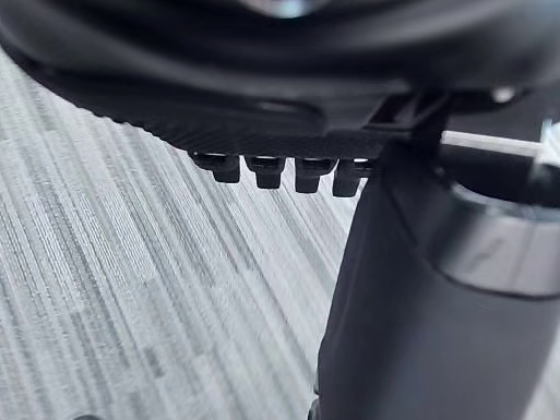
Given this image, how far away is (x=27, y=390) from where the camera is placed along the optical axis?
0.451 metres

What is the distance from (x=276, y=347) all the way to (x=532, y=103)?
0.592m

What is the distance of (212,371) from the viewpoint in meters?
0.530

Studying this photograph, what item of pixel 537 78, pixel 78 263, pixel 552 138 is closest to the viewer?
pixel 537 78

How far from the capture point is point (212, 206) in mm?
658

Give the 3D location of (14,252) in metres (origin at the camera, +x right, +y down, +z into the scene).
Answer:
(-0.407, 0.066, 0.516)

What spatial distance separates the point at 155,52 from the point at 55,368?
0.573 meters

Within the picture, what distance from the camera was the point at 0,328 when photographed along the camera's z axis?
46.9 centimetres

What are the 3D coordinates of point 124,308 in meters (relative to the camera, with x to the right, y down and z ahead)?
(-0.249, 0.158, 0.531)

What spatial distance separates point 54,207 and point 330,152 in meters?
0.618

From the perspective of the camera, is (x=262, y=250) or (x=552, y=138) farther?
(x=552, y=138)

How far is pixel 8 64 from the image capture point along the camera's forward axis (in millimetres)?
646

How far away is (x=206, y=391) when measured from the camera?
1.691 feet

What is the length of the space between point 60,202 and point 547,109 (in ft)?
2.182

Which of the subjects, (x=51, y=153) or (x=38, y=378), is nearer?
(x=38, y=378)

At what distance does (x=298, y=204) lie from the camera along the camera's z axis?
73.0 centimetres

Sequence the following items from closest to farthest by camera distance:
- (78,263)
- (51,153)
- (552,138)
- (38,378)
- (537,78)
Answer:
(537,78)
(38,378)
(78,263)
(51,153)
(552,138)

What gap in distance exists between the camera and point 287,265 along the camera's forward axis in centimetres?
65.6

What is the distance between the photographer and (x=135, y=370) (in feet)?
1.638

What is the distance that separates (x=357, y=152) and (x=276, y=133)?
0.026 m

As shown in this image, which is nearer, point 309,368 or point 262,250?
point 309,368

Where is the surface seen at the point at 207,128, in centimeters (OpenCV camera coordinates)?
(-1.4, -1.6, 6.4)

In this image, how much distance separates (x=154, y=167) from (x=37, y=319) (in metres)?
0.314
